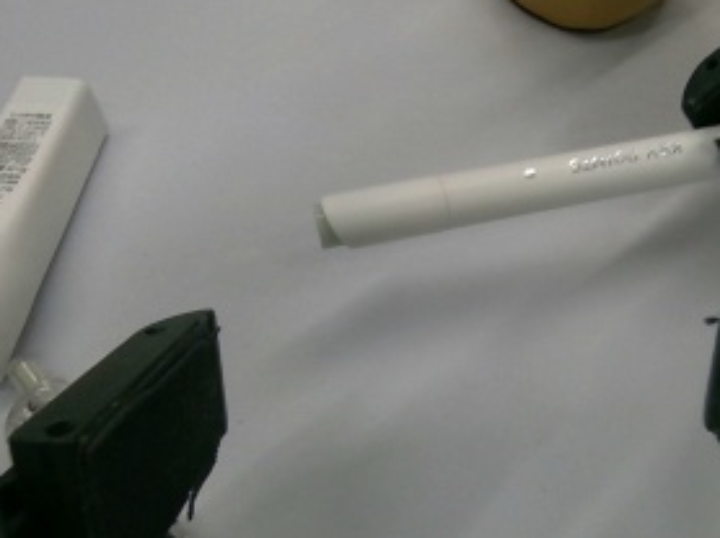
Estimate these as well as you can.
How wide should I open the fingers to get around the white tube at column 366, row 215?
1.1 cm.
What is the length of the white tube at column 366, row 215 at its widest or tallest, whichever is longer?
9.1 cm.
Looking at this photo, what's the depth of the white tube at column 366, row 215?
12.0 cm.
